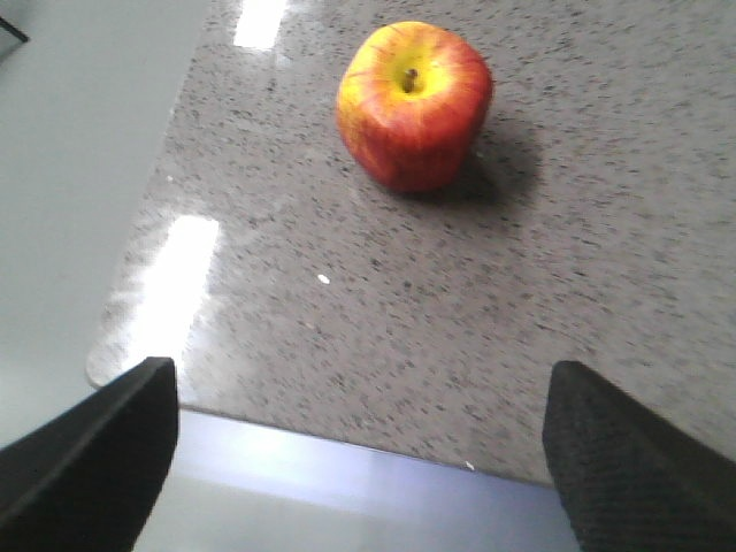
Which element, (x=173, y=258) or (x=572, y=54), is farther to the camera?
(x=572, y=54)

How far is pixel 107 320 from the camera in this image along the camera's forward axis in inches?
10.55

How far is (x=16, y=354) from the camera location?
115.1 centimetres

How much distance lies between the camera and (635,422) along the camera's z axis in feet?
0.283

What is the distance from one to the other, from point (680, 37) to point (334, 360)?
255 mm

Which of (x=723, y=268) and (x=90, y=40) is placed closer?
(x=723, y=268)

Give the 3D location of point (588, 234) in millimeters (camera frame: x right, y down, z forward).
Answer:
(105, -10, 269)

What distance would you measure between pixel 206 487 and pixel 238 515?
81 mm

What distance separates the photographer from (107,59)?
4.760ft

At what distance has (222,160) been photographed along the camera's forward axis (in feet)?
0.960

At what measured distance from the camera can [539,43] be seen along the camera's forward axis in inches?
12.37

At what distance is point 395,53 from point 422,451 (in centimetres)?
16.6

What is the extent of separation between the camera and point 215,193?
0.286 meters

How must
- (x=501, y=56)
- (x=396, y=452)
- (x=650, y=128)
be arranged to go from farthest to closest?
(x=501, y=56) > (x=650, y=128) > (x=396, y=452)

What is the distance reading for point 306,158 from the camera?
290mm

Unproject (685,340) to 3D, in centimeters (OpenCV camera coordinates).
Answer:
(14.0, 3.8, 25.0)

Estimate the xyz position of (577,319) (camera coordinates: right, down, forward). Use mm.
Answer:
(94, 29, 254)

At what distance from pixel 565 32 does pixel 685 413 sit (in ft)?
0.678

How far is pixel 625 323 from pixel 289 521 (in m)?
0.904

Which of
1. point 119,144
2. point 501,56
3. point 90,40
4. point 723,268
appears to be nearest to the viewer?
point 723,268

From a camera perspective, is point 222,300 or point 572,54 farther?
point 572,54

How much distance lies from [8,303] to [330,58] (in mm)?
1161

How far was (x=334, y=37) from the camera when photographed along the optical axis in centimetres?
32.6
